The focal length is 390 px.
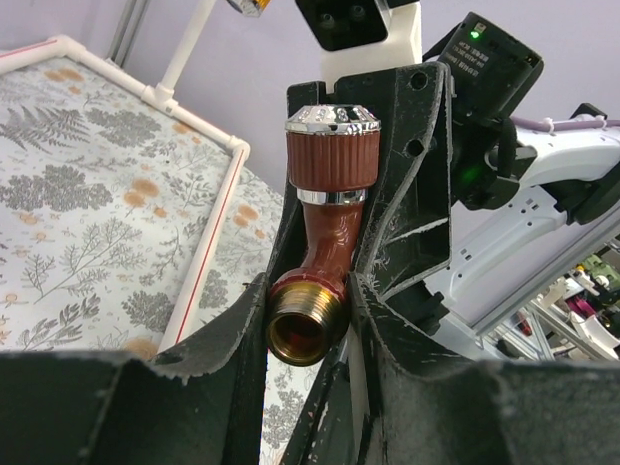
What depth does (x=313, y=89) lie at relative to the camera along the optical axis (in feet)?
0.691

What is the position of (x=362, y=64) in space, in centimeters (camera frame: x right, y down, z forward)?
(2.8, -9.1, 21.1)

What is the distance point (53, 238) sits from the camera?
0.436m

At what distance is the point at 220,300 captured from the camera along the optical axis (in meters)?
0.512

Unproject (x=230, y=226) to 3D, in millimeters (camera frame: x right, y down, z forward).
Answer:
(-130, -10, 646)

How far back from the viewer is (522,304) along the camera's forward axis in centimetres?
85.2

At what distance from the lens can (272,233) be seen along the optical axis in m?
0.704

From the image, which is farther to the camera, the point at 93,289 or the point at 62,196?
the point at 62,196

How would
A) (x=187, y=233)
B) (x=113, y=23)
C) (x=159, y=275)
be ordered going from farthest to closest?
(x=113, y=23), (x=187, y=233), (x=159, y=275)

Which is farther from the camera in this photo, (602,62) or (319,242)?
(602,62)

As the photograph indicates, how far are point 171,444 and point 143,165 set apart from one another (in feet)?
2.177

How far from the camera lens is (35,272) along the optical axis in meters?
0.395

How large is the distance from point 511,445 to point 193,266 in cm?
51.8

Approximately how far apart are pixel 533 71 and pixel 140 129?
2.106 ft

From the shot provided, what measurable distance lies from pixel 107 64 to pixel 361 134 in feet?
2.697

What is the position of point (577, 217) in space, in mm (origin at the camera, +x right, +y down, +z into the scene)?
(333, -19, 479)

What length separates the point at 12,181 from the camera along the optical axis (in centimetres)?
46.0

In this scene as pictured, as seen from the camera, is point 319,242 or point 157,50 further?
point 157,50

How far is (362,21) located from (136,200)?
1.498 ft

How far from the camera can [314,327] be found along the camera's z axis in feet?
0.306

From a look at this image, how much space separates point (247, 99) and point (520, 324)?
2.866 feet

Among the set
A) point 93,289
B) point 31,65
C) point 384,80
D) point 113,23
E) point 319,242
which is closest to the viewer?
point 319,242

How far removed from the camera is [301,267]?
0.138m
